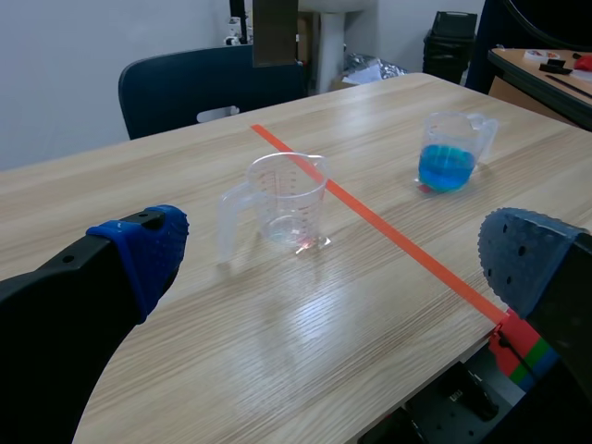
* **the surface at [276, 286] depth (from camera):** 39.2 cm.
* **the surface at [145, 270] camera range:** 9.3 cm.
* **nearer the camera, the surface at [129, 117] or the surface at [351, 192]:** The surface at [351, 192].
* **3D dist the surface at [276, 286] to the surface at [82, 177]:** 38.2 cm.
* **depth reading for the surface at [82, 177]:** 56.2 cm.
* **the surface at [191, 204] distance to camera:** 50.2 cm.
